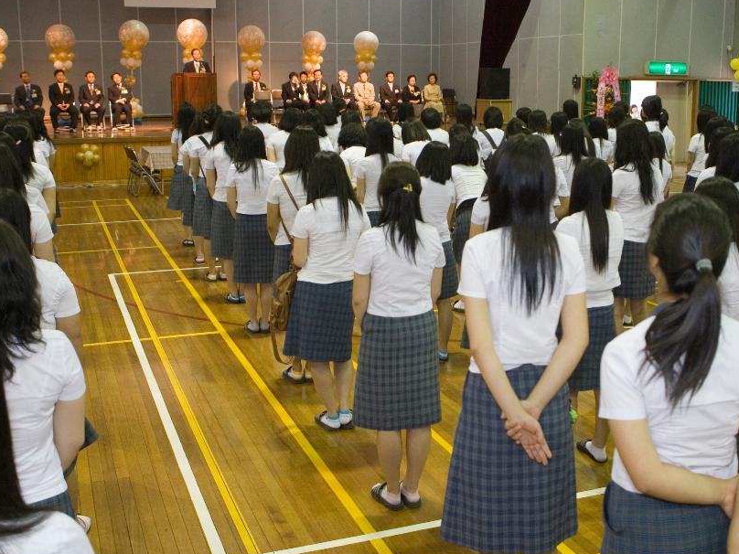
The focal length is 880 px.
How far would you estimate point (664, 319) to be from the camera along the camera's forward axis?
1.64 metres

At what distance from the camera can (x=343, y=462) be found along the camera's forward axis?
4094 millimetres

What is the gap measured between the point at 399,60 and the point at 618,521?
18.3 metres

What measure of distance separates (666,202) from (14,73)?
17.4 metres

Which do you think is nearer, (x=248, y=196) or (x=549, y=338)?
(x=549, y=338)

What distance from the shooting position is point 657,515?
5.73 feet

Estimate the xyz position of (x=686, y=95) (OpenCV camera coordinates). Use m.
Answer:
(5.82, -3.33, 15.77)

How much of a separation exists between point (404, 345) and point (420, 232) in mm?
428

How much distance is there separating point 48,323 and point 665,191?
4.53 m

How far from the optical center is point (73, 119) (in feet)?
48.0

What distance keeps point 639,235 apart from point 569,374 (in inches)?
108

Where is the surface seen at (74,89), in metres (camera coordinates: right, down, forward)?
(-5.77, -3.69, 17.52)

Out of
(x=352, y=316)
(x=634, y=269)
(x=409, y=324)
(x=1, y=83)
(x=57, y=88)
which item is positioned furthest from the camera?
(x=1, y=83)

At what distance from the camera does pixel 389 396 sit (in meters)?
3.34

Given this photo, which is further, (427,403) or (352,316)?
(352,316)

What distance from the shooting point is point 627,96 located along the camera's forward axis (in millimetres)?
14986

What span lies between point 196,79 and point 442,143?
11.3m

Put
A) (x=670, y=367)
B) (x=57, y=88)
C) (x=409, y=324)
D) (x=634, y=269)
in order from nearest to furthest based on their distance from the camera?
(x=670, y=367), (x=409, y=324), (x=634, y=269), (x=57, y=88)

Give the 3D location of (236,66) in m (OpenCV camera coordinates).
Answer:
(-2.74, -4.37, 18.29)

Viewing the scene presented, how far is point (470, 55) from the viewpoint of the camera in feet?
59.7

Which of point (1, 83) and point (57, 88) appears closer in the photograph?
point (57, 88)

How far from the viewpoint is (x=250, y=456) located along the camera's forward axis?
4.18m

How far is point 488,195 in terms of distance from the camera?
241 centimetres
